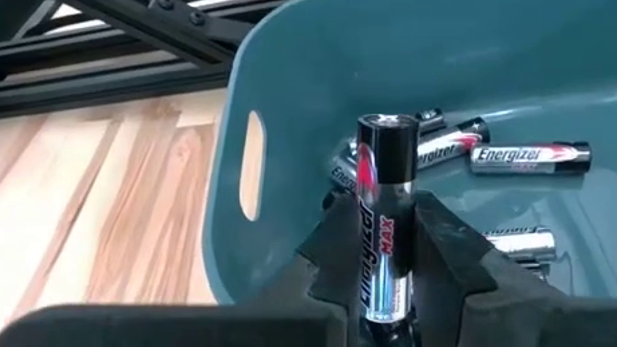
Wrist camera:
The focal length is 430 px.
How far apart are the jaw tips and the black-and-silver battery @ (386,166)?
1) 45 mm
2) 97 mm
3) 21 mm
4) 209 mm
3)
